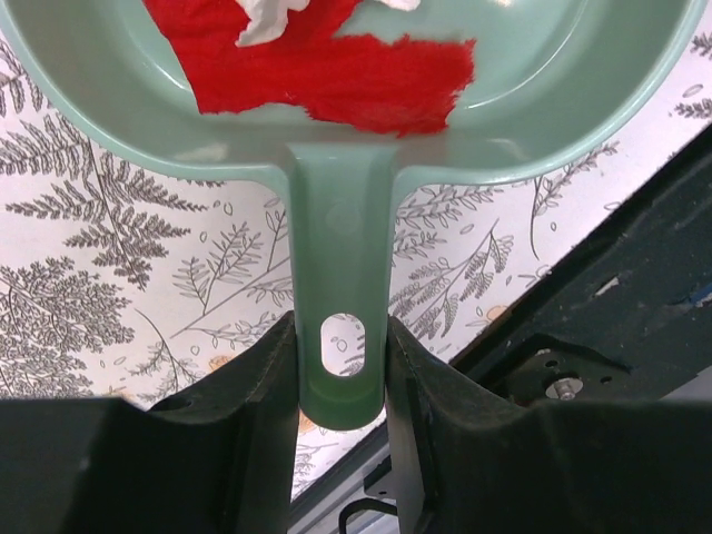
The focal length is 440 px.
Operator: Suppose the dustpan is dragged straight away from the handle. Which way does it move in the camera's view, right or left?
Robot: right
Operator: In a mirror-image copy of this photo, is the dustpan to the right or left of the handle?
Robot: left
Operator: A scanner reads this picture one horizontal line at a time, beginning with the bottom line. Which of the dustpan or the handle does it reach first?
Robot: the handle
